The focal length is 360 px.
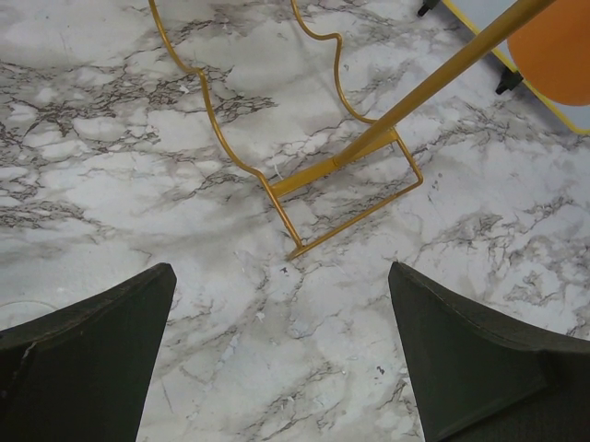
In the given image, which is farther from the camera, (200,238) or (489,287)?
(489,287)

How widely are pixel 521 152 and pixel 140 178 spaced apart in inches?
18.65

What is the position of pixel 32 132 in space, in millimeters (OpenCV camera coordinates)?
(-215, -76, 289)

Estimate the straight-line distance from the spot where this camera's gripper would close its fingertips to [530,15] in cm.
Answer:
15.1

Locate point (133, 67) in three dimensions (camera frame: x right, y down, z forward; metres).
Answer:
(-0.151, -0.145, 0.328)

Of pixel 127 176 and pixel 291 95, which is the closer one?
pixel 127 176

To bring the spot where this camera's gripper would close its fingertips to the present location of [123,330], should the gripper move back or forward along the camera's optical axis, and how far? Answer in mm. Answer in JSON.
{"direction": "back", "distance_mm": 42}

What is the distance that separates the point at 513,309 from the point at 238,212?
13.48 inches

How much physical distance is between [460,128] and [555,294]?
24.2 cm

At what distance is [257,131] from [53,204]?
187 mm

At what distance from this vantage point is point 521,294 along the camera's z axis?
433 mm

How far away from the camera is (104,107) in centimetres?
31.2

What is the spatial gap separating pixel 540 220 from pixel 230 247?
0.407m

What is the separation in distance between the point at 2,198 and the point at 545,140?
2.066 ft

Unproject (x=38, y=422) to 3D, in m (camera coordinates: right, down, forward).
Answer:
(-0.052, 0.040, 0.072)

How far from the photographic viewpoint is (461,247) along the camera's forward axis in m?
0.415

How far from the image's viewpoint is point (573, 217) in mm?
494

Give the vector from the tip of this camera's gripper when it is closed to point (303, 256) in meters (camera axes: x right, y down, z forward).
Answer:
(0.012, 0.011, 0.199)

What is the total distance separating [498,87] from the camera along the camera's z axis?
493 millimetres

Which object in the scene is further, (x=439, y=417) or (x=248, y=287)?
(x=248, y=287)

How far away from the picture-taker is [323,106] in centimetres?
38.9

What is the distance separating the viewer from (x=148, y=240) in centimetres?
30.3

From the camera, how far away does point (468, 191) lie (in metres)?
0.436

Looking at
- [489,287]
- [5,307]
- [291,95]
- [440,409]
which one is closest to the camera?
[440,409]

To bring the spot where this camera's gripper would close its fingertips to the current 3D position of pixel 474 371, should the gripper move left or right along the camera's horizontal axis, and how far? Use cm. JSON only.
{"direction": "right", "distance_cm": 4.6}

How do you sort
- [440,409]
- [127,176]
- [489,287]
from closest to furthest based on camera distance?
[440,409]
[127,176]
[489,287]

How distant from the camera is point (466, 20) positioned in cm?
46.1
